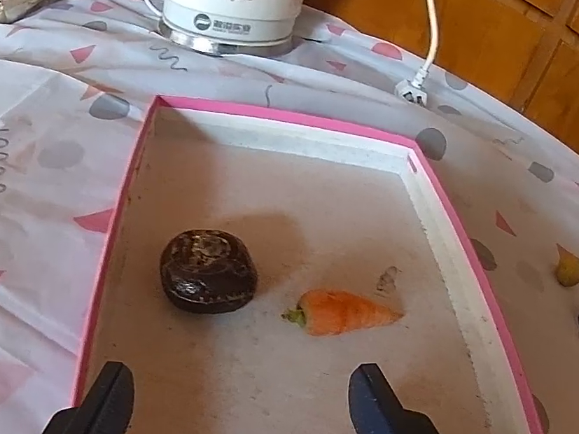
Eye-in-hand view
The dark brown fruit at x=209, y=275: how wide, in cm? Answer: 4.1 cm.
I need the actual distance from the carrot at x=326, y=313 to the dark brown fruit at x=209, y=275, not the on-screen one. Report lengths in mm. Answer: 52 mm.
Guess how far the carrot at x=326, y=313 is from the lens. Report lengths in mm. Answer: 180 mm.
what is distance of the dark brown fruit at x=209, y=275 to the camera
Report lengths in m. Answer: 0.175 m.
